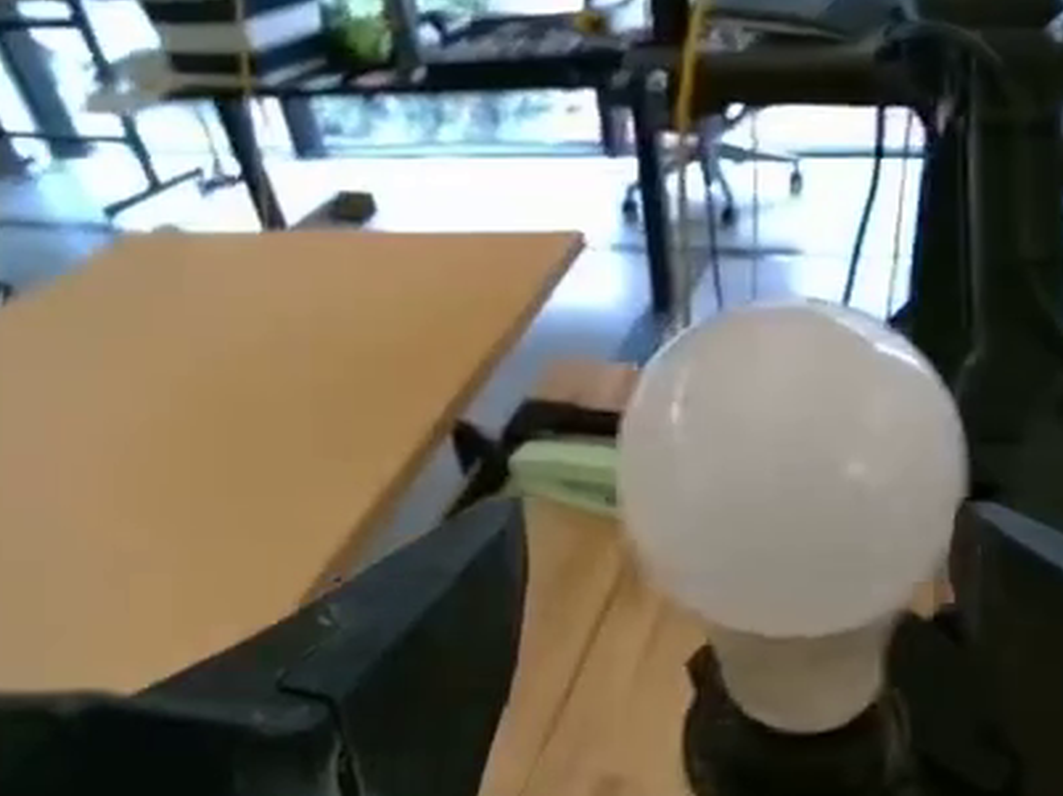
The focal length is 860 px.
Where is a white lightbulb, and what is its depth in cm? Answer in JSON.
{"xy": [791, 442], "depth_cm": 13.9}
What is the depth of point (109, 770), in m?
0.038
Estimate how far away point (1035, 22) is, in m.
0.416
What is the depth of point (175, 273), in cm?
112.3
